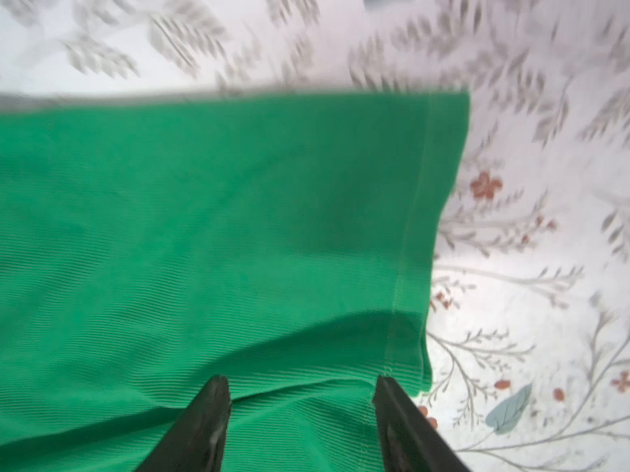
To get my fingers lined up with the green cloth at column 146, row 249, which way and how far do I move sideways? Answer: 80 mm left.
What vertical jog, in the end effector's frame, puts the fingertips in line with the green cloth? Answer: 18 mm up.
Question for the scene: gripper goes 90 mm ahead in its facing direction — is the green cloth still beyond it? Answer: No.
